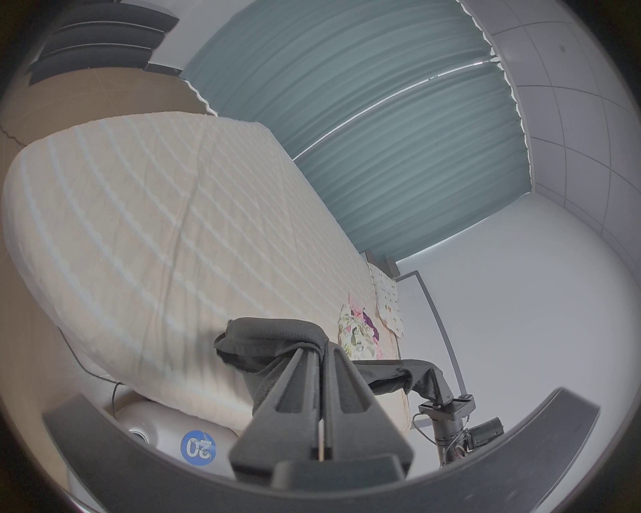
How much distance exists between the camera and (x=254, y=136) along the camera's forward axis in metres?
0.85

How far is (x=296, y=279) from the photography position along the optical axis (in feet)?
2.01

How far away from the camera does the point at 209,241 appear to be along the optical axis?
14.56 inches

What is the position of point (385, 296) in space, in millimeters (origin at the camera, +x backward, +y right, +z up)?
(-1431, 572, -345)

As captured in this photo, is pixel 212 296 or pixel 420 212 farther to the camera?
pixel 420 212

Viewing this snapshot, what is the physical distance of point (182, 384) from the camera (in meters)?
0.19

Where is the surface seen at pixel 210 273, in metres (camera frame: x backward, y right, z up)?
(-0.337, -0.237, -0.038)

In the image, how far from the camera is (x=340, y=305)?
2.676ft

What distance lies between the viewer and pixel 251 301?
40.3cm

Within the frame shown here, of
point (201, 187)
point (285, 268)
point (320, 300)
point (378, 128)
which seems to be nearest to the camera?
point (201, 187)

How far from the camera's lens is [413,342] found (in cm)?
128.9

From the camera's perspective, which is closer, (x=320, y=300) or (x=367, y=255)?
(x=320, y=300)

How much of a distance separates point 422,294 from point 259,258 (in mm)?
1665

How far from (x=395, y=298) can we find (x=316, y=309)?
128.6 cm

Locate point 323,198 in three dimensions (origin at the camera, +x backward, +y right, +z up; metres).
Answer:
(-1.749, 0.043, 0.603)

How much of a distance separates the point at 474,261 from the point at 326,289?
5.589 ft

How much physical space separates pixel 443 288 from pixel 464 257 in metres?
0.46

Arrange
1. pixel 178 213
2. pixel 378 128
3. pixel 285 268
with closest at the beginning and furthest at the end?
1. pixel 178 213
2. pixel 285 268
3. pixel 378 128

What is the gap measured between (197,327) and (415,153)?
6.376 feet

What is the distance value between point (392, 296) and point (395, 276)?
40.4 centimetres

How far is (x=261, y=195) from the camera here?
0.65 meters

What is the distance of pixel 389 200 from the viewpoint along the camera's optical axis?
1.70m

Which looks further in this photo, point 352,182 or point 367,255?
point 367,255
